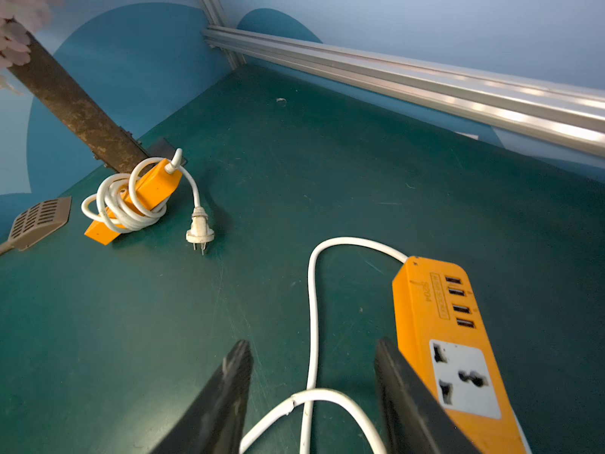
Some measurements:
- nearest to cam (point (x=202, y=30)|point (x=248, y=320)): Point (x=248, y=320)
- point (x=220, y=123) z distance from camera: 536 mm
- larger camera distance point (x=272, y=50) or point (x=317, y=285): Point (x=272, y=50)
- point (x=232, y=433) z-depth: 85 mm
